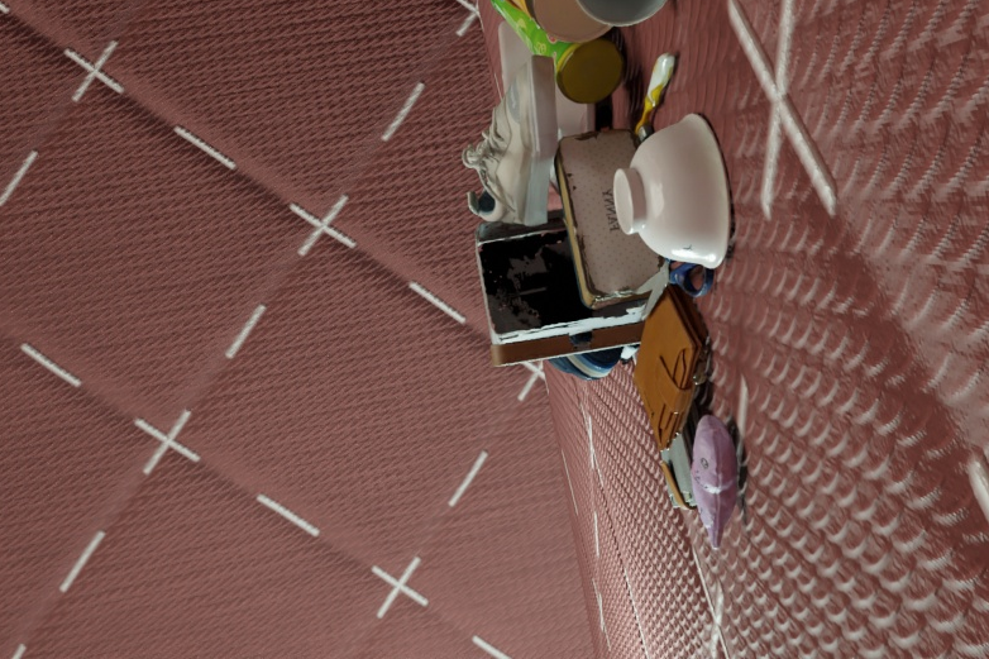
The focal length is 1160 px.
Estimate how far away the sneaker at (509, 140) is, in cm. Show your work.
Opposite edges: (529, 56), (503, 223)
Physical span parallel to the image plane ≈ 16.6 cm
Span in pixels = √((529 − 503)² + (223 − 56)²) = 169 px
Distance = focal length × physical span / span in pixels = 1160 × 16.6 / 169 = 113.9 cm
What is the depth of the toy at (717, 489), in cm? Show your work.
Opposite edges: (713, 415), (713, 547)
Physical span parallel to the image plane ≈ 11.1 cm
Span in pixels = 547 − 415 = 132 px
Distance = focal length × physical span / span in pixels = 1160 × 11.1 / 132 = 97.5 cm
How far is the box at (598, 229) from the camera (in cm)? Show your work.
Opposite edges: (589, 132), (626, 301)
Physical span parallel to the image plane ≈ 17.0 cm
Span in pixels = √((626 − 589)² + (301 − 132)²) = 173 px
Distance = focal length × physical span / span in pixels = 1160 × 17.0 / 173 = 114.0 cm
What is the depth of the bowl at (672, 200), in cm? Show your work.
Opposite edges: (687, 114), (688, 264)
Physical span parallel to the image plane ≈ 11.3 cm
Span in pixels = √((688 − 687)² + (264 − 114)²) = 150 px
Distance = focal length × physical span / span in pixels = 1160 × 11.3 / 150 = 87.4 cm
